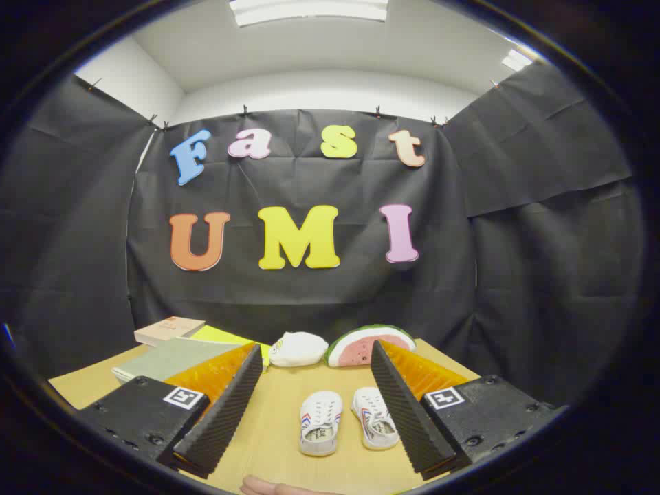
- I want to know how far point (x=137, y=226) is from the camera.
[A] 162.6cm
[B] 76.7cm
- B
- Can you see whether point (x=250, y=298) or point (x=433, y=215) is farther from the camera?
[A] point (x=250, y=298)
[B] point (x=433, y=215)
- B
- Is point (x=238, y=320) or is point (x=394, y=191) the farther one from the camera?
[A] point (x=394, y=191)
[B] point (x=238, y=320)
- A
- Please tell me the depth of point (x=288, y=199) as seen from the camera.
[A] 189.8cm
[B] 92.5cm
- B
